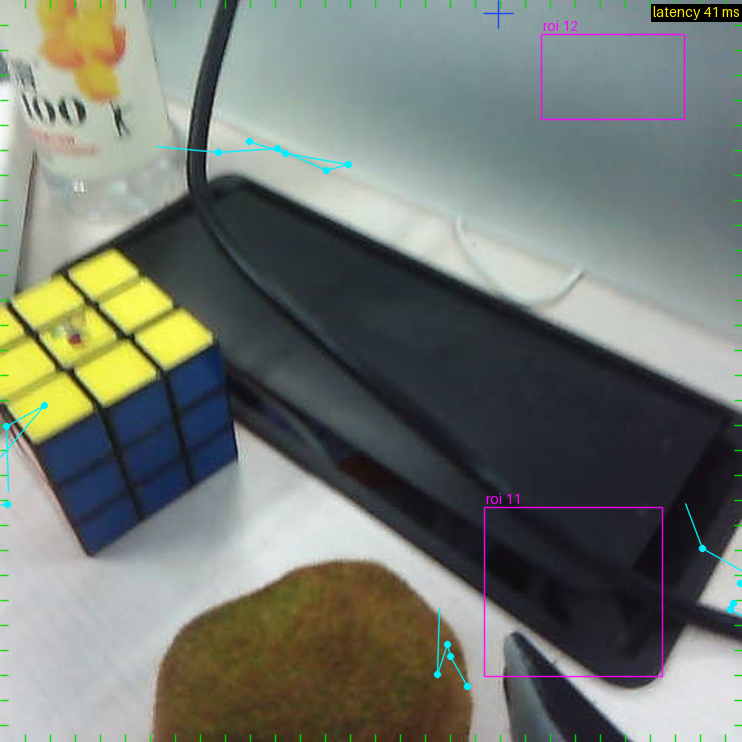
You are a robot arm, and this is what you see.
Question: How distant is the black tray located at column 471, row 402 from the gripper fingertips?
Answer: 16.2 cm from the fingertips.

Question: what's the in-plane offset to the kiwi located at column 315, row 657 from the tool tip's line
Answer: Correction is 1.3 cm right and 4.0 cm down.

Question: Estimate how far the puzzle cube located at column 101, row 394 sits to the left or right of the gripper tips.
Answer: 4.3 cm left, roughly.

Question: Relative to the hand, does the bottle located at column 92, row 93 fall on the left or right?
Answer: Left, no doubt.

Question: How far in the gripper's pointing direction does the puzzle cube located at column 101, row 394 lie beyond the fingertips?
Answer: 8.9 cm more.

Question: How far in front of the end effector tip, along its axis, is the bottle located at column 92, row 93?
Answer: Around 23.8 cm to go.

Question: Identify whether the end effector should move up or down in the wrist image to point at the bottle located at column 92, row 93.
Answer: Move the hand up.

